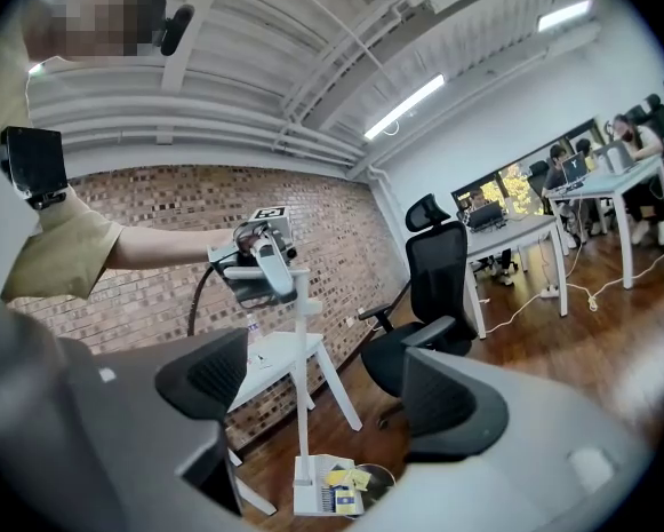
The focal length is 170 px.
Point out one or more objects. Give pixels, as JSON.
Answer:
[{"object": "dustpan", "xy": [310, 492]}, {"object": "trash can", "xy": [383, 477]}]

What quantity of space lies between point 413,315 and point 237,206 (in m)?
2.40

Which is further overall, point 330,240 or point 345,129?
point 345,129

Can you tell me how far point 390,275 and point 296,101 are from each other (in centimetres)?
273.0

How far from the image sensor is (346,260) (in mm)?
2193

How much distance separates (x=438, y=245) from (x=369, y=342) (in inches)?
28.18

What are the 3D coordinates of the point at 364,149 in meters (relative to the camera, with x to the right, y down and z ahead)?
(0.609, -2.104, 2.726)

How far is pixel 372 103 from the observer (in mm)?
1886

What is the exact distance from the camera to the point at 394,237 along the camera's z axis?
3440 mm

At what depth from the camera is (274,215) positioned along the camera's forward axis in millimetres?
267

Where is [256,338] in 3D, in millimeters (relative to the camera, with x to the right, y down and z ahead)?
(-488, 482, 1047)

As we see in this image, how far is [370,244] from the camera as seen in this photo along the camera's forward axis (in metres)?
2.72

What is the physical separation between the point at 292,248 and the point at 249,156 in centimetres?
191.7

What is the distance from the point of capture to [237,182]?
140.6 centimetres

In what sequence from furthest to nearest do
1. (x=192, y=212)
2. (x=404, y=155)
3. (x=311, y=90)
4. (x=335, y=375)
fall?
(x=404, y=155)
(x=311, y=90)
(x=192, y=212)
(x=335, y=375)

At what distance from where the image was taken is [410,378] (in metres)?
0.08

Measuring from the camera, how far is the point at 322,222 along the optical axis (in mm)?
2097

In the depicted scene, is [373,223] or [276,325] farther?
[373,223]
